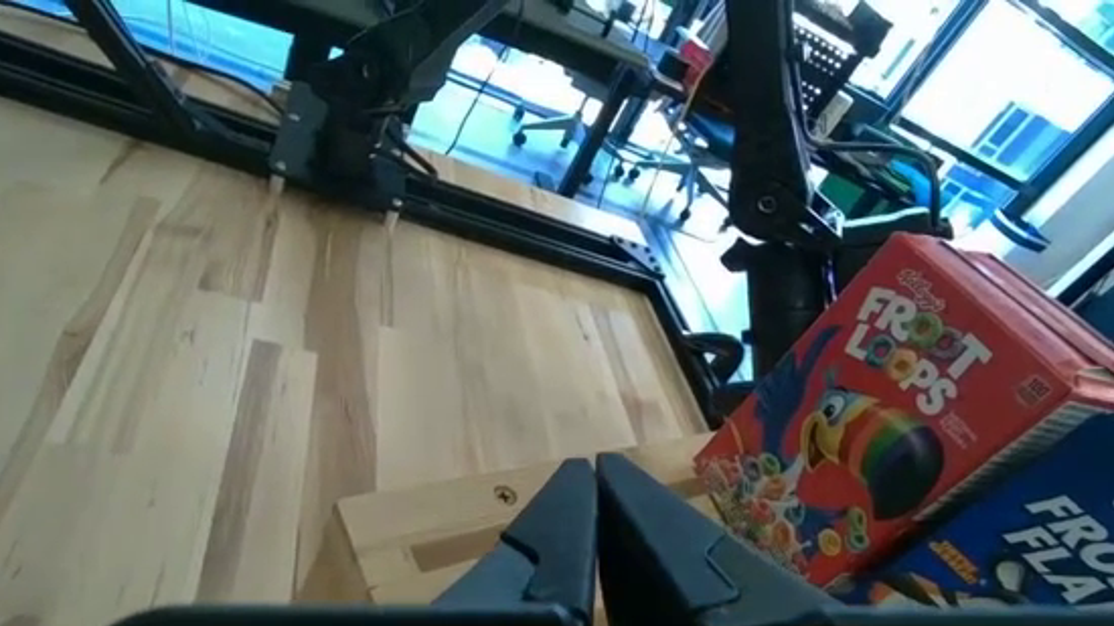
The width of the red box at [946, 371] is 7 centimetres.
The z-distance from the camera to the red box at [946, 371] is 19 centimetres.
